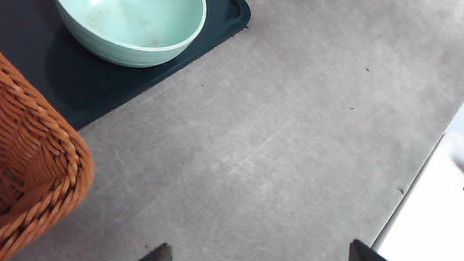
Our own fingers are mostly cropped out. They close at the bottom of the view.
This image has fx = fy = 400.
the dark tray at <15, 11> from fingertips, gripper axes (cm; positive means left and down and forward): 20.3, -6.6, 24.9
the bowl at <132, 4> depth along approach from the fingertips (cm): 30.3
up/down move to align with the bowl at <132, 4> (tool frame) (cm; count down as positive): -7.2
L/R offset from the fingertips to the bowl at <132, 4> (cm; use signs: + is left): 12.3
